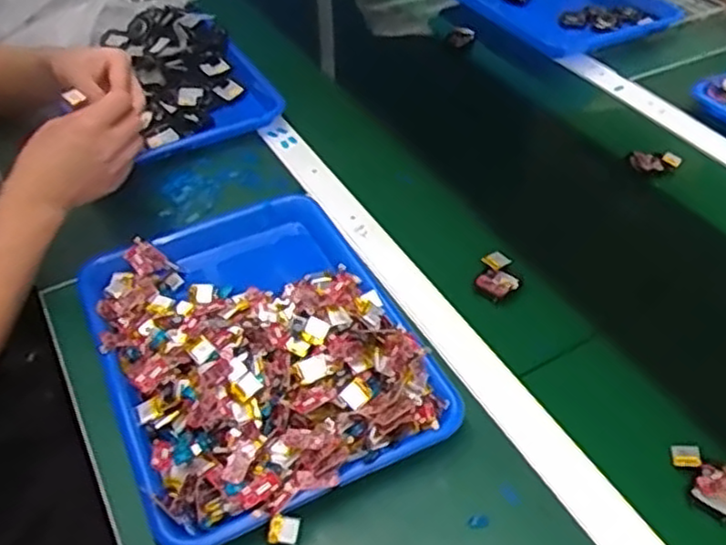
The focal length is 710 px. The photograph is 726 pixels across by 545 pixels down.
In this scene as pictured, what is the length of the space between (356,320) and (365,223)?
19.4 centimetres

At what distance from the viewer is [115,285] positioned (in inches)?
26.35

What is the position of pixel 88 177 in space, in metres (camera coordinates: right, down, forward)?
(-0.248, -0.086, 0.646)

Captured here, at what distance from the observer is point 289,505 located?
1.632 ft

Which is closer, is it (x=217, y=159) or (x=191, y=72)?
(x=217, y=159)

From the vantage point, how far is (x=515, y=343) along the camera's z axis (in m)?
0.632

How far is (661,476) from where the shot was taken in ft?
1.763

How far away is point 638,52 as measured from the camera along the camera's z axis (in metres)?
0.990

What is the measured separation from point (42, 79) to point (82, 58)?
9.9 cm

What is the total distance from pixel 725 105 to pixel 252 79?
1.903ft

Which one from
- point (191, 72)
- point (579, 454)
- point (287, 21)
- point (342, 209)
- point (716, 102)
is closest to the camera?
point (579, 454)

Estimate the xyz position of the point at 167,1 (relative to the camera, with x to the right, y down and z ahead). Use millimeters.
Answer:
(-283, -392, 1033)

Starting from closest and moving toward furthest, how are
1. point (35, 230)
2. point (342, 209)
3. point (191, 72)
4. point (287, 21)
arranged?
point (35, 230) → point (342, 209) → point (191, 72) → point (287, 21)

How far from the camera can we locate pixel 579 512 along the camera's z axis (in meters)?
0.518

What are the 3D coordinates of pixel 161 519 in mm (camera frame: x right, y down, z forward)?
(-141, 174, 498)

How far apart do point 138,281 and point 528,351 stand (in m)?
0.369

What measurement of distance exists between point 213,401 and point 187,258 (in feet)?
0.696

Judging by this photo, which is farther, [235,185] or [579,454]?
[235,185]

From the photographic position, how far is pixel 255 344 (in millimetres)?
577

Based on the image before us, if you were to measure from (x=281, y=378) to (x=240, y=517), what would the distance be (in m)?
0.107

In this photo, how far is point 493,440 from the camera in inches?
21.56

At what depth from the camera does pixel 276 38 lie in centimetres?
152.6

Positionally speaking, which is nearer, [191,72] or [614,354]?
[614,354]
